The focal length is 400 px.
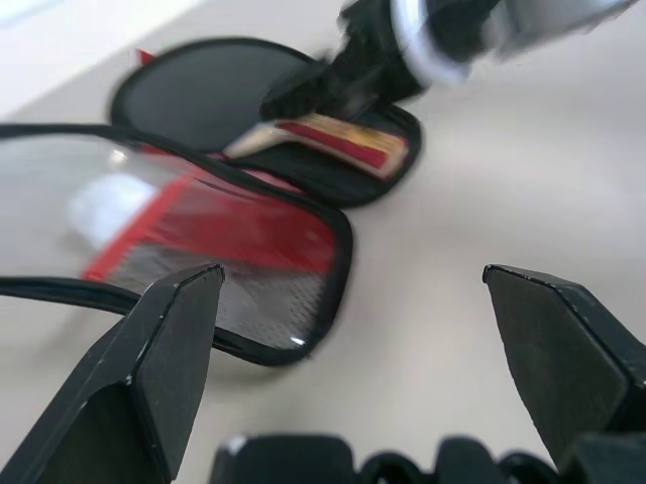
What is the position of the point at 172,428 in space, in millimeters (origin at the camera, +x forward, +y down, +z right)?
(68, 32, -26)

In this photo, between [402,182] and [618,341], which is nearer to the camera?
[618,341]

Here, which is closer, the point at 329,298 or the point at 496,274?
the point at 496,274

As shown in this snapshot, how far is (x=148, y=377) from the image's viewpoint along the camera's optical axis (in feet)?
0.201

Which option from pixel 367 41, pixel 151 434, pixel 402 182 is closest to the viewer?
pixel 151 434

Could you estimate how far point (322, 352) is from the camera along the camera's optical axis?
8.47 inches

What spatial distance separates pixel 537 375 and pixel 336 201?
0.196 meters

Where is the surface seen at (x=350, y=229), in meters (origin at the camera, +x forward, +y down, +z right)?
(0.257, -0.009, 0.018)

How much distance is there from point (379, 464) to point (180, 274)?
5.6 centimetres

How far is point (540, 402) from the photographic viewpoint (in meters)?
0.079

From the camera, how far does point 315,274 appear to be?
0.769 feet

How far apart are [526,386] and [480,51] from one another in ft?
0.583

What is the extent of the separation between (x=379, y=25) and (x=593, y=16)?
0.094 m

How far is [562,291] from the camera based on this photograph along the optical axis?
0.075 meters

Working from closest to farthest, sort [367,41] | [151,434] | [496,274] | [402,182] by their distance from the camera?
[151,434] → [496,274] → [367,41] → [402,182]

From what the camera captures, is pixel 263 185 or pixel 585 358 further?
pixel 263 185

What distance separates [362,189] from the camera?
268 millimetres

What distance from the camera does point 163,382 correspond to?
0.066 metres

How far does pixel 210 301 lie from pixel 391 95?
18.3 centimetres

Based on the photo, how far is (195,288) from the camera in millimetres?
83

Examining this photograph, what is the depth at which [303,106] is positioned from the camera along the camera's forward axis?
264 mm

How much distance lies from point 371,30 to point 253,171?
0.396 ft

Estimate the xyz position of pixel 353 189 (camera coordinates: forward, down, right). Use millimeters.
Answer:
(268, -37, 21)
